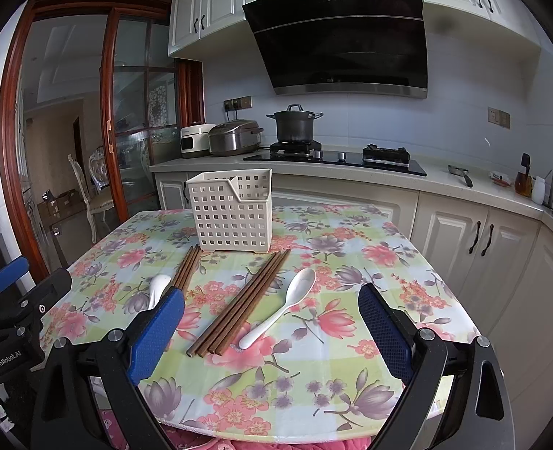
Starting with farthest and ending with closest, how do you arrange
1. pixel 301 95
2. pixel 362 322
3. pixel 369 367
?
pixel 301 95
pixel 362 322
pixel 369 367

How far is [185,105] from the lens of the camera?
156.3 cm

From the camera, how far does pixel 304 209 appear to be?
64.9 centimetres

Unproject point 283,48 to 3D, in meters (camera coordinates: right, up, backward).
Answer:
(0.045, 0.968, -0.950)

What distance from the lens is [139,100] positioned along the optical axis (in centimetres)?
123.4

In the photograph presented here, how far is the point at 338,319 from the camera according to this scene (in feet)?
0.885

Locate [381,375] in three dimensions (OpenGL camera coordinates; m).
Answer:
(0.115, -0.162, -0.184)

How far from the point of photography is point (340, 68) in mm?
948

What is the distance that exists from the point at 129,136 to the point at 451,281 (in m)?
2.032

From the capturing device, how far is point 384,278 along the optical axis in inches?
13.43

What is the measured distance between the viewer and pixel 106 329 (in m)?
0.235

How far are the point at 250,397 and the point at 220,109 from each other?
1.823 m

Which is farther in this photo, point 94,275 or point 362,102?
point 362,102

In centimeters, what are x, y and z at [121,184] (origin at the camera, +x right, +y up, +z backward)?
(-104.6, 27.4, -123.4)

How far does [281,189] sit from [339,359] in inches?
30.24

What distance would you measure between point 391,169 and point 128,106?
1661 millimetres

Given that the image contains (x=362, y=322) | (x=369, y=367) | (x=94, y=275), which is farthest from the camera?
(x=94, y=275)

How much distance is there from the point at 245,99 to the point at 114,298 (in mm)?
1541

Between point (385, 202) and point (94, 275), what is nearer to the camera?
point (94, 275)

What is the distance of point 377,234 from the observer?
488 mm

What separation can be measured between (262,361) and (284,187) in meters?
0.757

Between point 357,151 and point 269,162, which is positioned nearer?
point 269,162

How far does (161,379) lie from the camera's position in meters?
0.183
